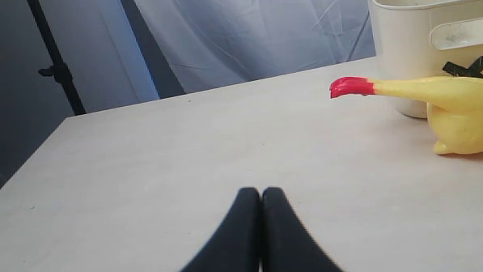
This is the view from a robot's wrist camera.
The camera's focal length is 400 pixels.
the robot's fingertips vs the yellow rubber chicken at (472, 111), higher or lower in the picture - Lower.
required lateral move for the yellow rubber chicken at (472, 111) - Right.
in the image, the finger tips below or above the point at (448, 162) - Below.
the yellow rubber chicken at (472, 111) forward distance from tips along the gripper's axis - 25.5 cm.
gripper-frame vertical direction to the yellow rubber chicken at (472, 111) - Down.
